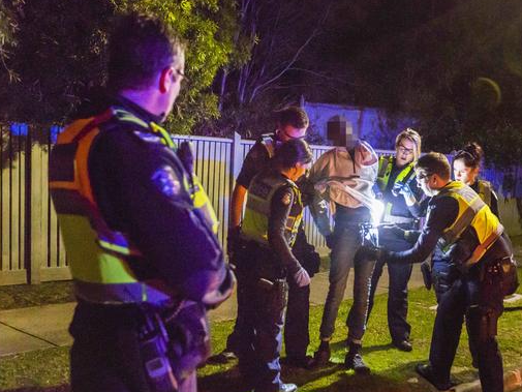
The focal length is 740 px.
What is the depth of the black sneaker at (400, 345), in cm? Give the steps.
Opposite edges: (391, 345), (412, 345)
Actual size parallel to the image plane ≈ 18.5 cm
Size in pixels = 412 - 391 = 21 px
Depth = focal length * actual size / size in pixels = 740 * 18.5 / 21 = 651.9 cm
